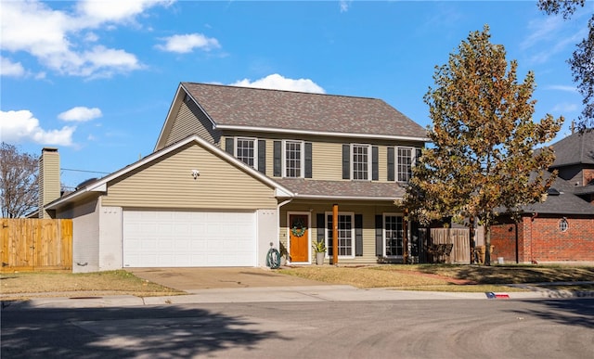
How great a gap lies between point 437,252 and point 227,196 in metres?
13.0

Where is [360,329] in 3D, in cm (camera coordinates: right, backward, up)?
(109, -1175, -257)

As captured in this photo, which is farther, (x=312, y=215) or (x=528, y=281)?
(x=312, y=215)

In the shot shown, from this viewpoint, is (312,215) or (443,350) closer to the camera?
(443,350)

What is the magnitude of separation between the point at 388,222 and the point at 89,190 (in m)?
14.7

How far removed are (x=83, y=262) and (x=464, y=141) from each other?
16577mm

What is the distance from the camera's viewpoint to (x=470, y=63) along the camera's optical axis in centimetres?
2958

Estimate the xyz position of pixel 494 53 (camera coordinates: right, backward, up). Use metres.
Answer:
(8.49, -29.56, 5.43)

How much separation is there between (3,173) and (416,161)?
1429 inches

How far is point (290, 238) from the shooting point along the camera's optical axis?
101 feet

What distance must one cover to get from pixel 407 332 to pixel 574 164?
37.6 metres

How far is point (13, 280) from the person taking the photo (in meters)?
21.1

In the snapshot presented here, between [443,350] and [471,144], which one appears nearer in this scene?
[443,350]

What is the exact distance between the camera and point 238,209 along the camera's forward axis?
27.3 m

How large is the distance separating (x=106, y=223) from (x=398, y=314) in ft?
46.1

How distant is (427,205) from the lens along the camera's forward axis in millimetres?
30188

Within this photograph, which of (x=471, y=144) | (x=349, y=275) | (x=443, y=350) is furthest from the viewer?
(x=471, y=144)

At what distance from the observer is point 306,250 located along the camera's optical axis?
1232 inches

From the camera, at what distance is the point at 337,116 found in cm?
3369

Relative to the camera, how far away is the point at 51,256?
2862cm

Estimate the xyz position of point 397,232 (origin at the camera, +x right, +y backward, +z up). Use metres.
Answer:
(4.88, -33.31, -2.56)

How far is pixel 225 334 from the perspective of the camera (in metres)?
10.9

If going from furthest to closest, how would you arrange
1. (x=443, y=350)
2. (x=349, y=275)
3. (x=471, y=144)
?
(x=471, y=144), (x=349, y=275), (x=443, y=350)
